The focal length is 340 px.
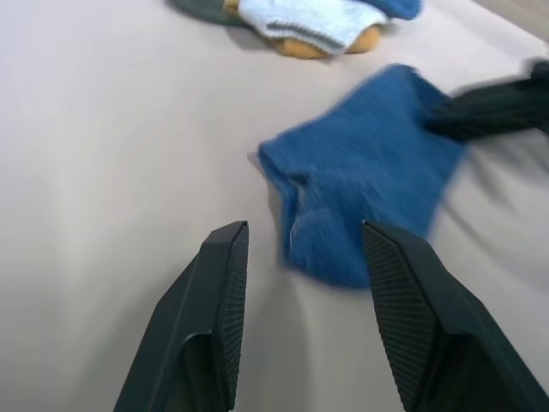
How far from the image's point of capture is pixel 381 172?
0.17 meters

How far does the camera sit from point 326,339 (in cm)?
10.9

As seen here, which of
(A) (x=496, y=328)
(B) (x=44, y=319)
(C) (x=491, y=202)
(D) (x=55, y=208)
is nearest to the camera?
(A) (x=496, y=328)

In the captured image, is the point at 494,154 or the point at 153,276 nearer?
the point at 153,276

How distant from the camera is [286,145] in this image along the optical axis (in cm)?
16.7

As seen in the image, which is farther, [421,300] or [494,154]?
[494,154]

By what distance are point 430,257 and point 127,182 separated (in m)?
0.11

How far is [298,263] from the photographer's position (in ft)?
0.41

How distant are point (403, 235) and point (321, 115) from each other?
0.408 feet

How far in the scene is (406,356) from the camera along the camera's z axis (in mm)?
71

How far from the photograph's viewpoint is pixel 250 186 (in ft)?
0.48

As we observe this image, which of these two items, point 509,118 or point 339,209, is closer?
point 339,209

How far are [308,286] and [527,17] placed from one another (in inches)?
20.15

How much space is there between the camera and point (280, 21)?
0.22 m

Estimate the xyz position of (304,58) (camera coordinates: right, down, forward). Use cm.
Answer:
(2.1, -10.4, 23.5)

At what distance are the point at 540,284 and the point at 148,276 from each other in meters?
0.17

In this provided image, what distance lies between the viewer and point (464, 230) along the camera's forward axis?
6.33 inches

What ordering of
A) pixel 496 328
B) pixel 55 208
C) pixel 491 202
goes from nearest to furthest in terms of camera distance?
pixel 496 328 → pixel 55 208 → pixel 491 202

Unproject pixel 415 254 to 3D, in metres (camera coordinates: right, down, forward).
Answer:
(0.032, 0.010, 0.076)

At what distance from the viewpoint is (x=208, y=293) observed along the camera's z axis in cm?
6.7

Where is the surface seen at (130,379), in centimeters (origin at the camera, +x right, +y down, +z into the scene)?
(-2.4, 2.8, 5.6)

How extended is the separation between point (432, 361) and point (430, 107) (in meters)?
0.19

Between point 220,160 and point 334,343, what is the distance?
0.09m
